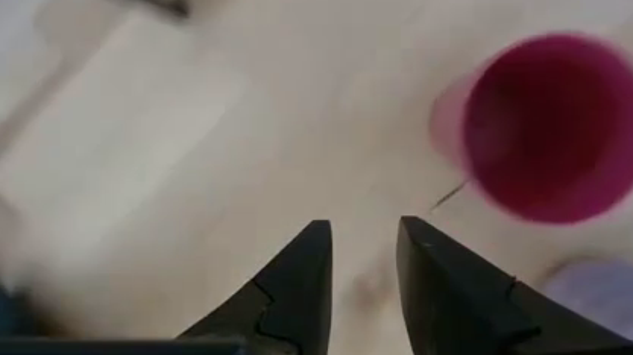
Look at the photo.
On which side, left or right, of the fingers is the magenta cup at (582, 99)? Right
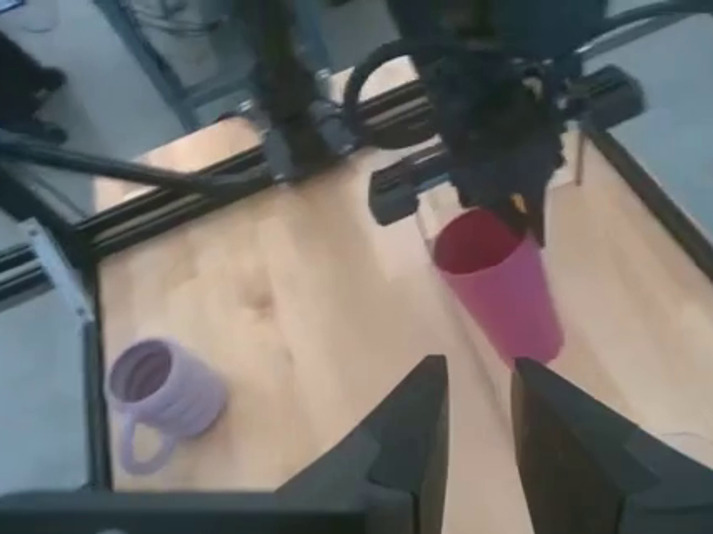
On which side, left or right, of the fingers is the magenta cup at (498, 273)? Right
